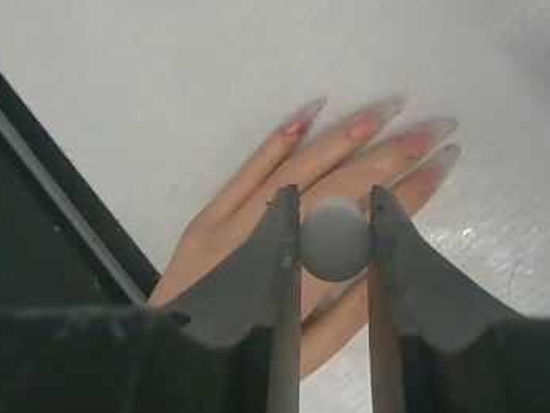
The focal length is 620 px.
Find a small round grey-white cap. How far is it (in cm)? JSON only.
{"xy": [333, 230], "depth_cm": 12.1}
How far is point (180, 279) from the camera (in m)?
0.277
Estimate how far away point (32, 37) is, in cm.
33.4
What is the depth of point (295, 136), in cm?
26.8
